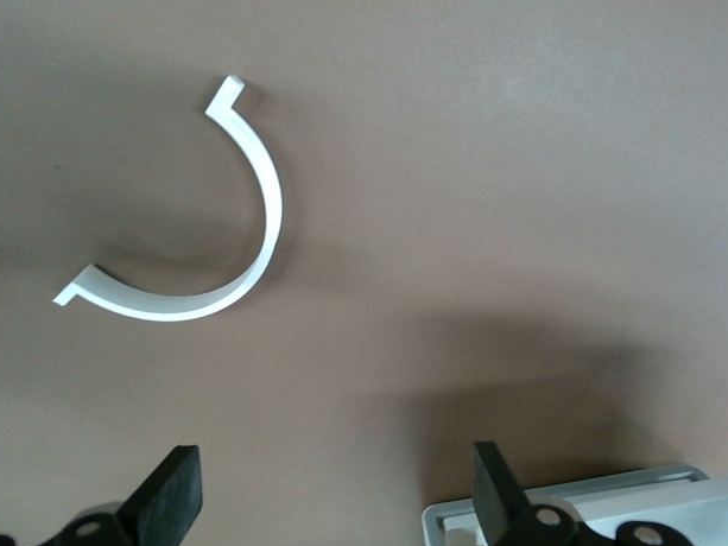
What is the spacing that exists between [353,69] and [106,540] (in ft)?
0.88

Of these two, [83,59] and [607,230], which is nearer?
[83,59]

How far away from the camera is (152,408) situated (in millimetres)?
375

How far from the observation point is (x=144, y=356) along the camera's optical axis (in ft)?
1.17

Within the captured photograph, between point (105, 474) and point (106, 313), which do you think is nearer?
point (106, 313)

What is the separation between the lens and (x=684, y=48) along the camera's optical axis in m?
0.29

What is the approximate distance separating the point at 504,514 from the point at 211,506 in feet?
1.28

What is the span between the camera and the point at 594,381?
1.301 feet

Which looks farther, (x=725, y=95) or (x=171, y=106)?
(x=725, y=95)

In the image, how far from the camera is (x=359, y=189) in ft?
1.03

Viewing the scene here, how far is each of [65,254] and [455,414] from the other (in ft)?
1.08

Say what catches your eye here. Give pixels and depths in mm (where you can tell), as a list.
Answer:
- drawer (688, 509)
- white curved strip (273, 215): 304 mm

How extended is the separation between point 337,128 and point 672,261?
27.8 centimetres

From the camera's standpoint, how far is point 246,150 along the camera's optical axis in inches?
11.25

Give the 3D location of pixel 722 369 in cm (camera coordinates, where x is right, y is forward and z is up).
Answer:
(31.9, 40.2, -8.6)

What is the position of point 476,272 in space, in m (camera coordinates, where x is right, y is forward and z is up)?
(0.085, 0.346, 0.000)

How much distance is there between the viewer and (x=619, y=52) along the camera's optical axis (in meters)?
0.29

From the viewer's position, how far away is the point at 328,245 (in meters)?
0.33
